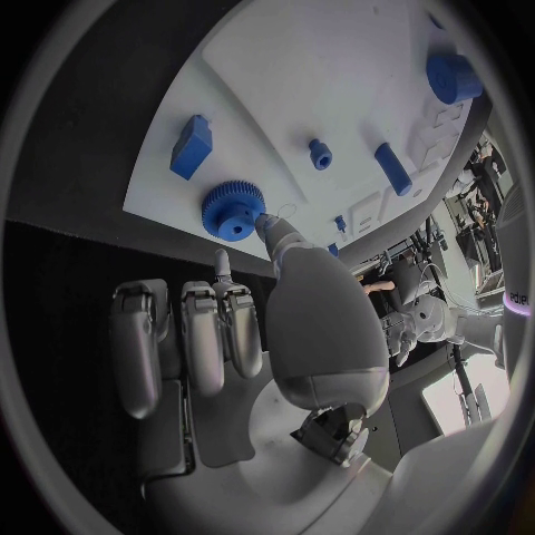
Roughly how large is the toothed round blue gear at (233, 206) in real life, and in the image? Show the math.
Real size ≈ 4.7 cm
Edges: (233, 181), (233, 241)
Size in the image = 241 - 181 = 60 px
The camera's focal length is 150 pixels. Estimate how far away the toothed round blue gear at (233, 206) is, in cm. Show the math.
Distance from the camera = focal length · real size / size in the image = 150 · 4.7 / 60 = 11.8 cm
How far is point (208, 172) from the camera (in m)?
0.097
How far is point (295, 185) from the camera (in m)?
0.134
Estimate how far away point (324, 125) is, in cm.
7.3
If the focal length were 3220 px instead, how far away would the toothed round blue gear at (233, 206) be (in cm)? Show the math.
Distance from the camera = focal length · real size / size in the image = 3220 · 4.7 / 60 = 252.2 cm
